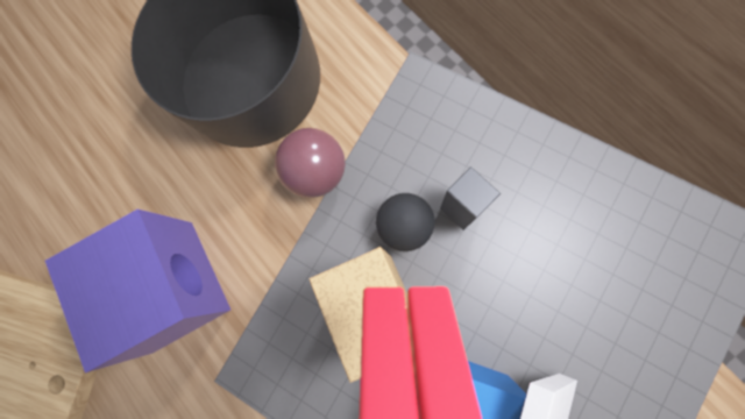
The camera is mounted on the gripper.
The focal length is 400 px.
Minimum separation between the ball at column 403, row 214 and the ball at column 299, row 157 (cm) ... 3.6
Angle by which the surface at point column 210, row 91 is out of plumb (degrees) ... 90
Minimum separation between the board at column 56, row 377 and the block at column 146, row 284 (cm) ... 1.1
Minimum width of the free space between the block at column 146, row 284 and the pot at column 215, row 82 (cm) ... 6.8
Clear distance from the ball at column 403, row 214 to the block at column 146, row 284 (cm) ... 13.0
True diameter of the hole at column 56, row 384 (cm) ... 1.4
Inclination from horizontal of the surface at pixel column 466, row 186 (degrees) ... 0
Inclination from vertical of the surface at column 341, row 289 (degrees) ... 90
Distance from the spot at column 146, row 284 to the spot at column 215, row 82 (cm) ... 18.1
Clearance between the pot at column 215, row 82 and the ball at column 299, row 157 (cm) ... 1.5
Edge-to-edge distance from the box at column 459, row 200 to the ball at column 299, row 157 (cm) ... 7.5
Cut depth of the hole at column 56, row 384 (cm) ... 1.3
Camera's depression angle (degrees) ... 79
